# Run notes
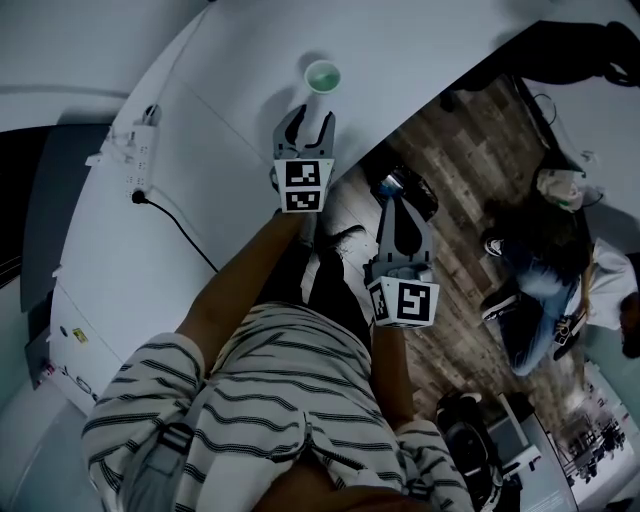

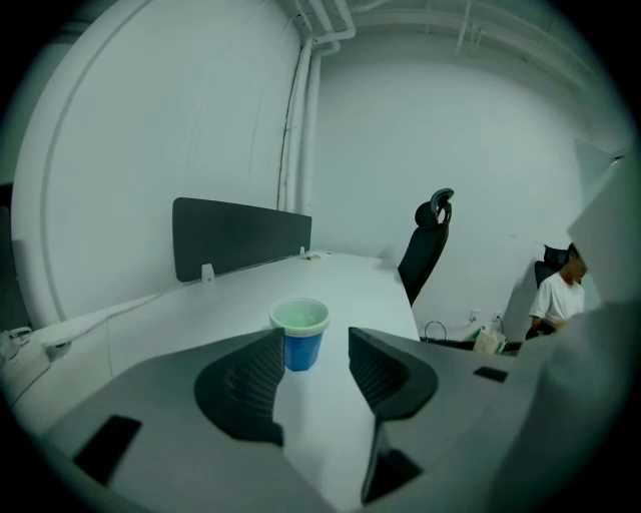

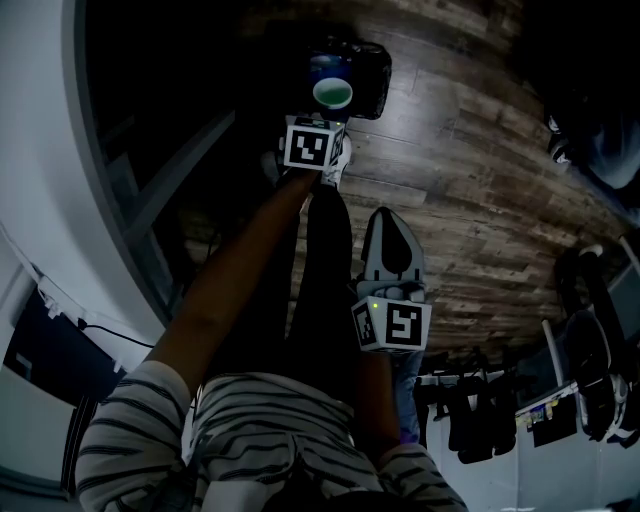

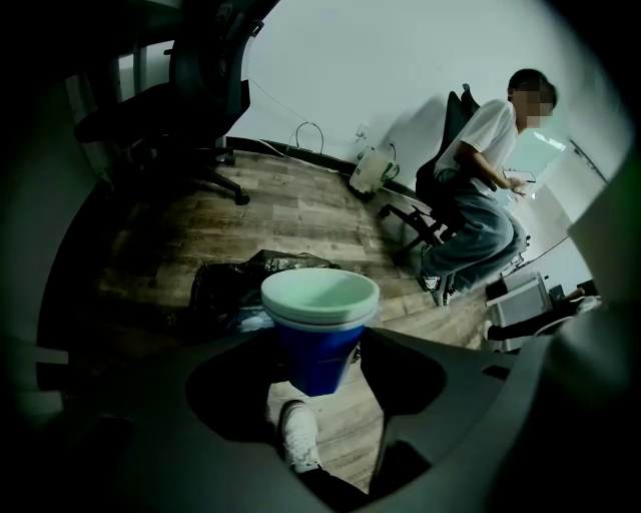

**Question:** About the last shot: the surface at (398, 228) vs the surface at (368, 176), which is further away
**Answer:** Looks like the surface at (398, 228).

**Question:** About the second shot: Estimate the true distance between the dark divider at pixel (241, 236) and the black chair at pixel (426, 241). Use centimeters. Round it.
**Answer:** approx 73 cm

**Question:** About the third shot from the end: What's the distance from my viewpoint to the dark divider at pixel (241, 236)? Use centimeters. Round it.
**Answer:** Approximately 53 cm.

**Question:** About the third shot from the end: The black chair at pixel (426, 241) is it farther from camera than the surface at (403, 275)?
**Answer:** no

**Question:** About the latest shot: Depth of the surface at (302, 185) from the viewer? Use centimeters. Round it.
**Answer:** Approximately 88 cm.

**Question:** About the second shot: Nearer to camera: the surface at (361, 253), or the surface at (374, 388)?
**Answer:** The surface at (374, 388) is in front.

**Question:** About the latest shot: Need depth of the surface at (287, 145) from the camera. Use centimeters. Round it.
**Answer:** Looks like 90 cm.

